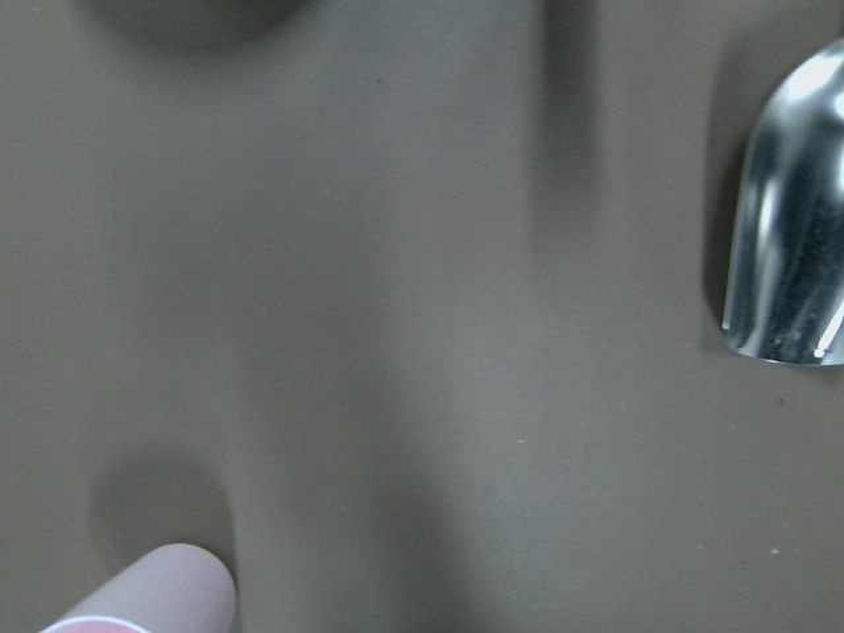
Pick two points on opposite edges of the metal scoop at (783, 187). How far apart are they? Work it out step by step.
True size ≈ 12.7 cm
Edge pixels: (783, 83), (783, 361)
Size in pixels = 361 − 83 = 278 px
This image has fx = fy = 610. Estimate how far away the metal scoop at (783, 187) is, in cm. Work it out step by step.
Depth = focal length × true size / size in pixels = 610 × 12.7 / 278 = 27.9 cm
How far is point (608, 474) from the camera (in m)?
0.313
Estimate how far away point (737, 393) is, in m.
0.305
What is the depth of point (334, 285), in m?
0.308
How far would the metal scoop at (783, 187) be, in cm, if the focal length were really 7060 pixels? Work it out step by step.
Depth = focal length × true size / size in pixels = 7060 × 12.7 / 278 = 322.5 cm
